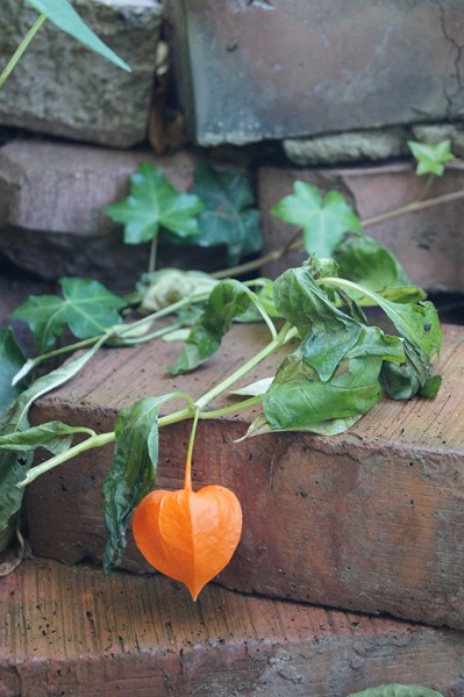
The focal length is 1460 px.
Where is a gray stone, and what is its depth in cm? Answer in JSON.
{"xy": [348, 146], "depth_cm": 88.5}
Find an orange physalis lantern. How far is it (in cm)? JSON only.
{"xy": [188, 531], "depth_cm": 64.1}
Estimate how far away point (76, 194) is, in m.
0.895
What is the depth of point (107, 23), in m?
0.869
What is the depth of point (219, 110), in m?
0.878
